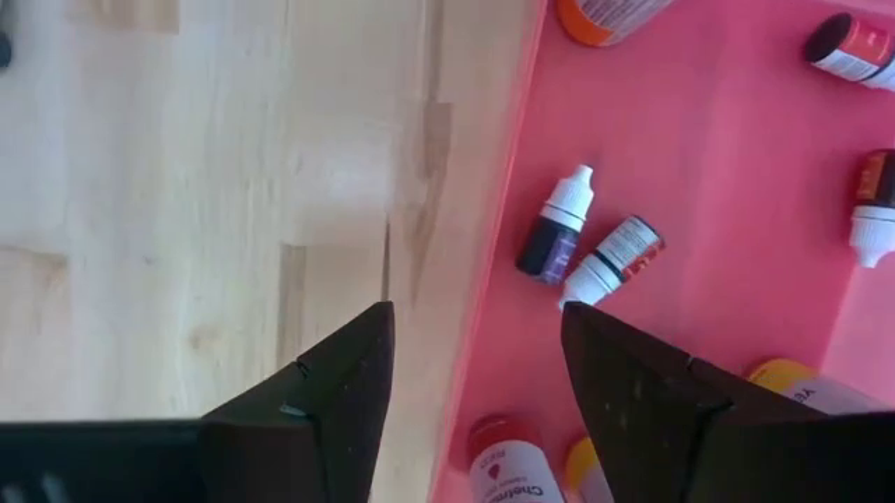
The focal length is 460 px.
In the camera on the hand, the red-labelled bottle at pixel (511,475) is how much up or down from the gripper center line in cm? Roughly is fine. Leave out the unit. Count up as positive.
-8
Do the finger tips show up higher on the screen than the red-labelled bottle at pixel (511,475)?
yes
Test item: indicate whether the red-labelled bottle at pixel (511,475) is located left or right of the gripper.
right
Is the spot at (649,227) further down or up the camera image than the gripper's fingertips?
up
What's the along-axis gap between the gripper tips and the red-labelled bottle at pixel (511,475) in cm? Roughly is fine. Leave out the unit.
3
